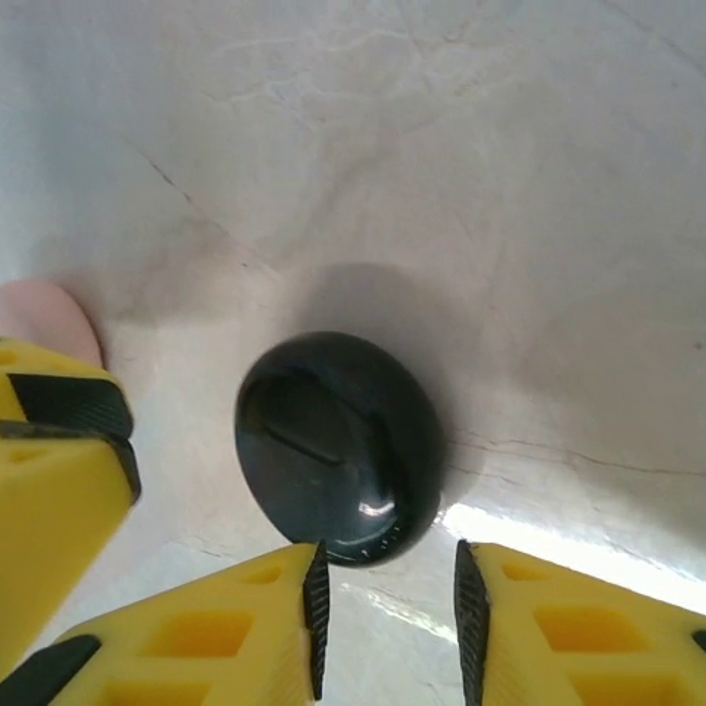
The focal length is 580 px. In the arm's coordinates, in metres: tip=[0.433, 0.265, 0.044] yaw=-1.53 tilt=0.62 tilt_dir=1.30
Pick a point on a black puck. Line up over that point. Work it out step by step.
Black puck: at (341, 464)
Where the gripper would land: (442, 523)
Gap right in the image: about -0.017 m
Gap up in the image: about 0.012 m
Image right, in the arm's axes = (cos(yaw), sin(yaw)) = (cos(-1.53), sin(-1.53)) = (0.041, -0.999)
Image up, in the arm's axes = (-sin(yaw), cos(yaw)) = (0.999, 0.041)
Move = gap right * image right + gap up * image up = -0.017 * (0.041, -0.999) + 0.012 * (0.999, 0.041) = (0.011, 0.017) m
Goal = tip + move = (0.433, 0.265) + (0.011, 0.017) = (0.444, 0.282) m
Distance to move = sqrt(0.011^2 + 0.017^2) = 0.02025 m
Lined up before the move (within 0.02 m)? 0.02025 >= 0.02, so no
